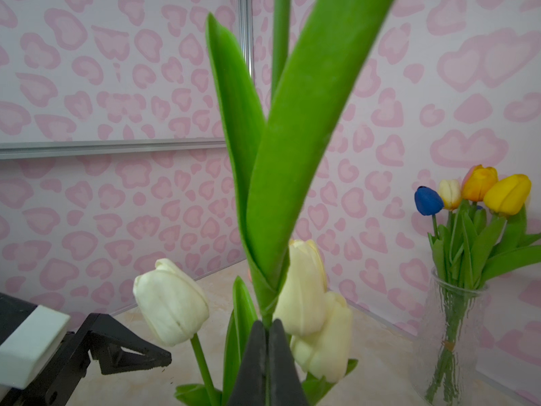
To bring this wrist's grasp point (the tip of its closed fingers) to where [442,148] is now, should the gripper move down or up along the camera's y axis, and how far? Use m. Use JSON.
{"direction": "up", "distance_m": 0.144}

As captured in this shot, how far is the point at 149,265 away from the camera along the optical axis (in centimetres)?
68.4

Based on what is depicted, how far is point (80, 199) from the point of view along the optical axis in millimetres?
552

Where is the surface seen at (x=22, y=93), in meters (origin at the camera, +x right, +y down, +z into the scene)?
(-0.517, -0.213, 0.460)

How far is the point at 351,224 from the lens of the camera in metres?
0.588

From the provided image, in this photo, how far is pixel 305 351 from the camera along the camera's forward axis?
0.397 ft

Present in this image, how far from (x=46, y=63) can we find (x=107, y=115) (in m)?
0.133

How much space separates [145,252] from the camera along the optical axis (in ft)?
2.206

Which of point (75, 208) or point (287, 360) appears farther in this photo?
point (75, 208)

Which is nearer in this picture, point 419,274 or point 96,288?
point 419,274

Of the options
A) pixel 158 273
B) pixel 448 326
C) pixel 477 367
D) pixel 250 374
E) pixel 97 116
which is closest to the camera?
pixel 250 374

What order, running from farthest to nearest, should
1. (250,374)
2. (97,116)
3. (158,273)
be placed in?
(97,116)
(158,273)
(250,374)

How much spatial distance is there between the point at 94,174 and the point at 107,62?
0.257m

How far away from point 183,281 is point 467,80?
0.515 metres

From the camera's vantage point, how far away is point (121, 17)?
0.545 meters

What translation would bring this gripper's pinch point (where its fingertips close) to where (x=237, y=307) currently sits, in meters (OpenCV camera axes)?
(-0.020, 0.016, 0.060)

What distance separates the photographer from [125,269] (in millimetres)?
644

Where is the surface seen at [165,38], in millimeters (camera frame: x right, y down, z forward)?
(-287, -418, 611)

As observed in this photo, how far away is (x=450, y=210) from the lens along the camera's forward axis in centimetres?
36.1

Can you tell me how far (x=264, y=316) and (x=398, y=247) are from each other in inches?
20.10

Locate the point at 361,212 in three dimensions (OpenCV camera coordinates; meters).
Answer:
(0.222, 0.022, 0.563)

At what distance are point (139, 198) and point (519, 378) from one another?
882 millimetres

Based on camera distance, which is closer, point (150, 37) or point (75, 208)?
point (75, 208)

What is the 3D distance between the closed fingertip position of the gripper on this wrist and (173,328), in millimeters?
54

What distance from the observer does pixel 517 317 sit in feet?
1.257

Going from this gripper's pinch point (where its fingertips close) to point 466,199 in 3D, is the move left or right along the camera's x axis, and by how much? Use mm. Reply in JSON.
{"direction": "right", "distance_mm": 271}

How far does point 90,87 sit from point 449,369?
2.867 feet
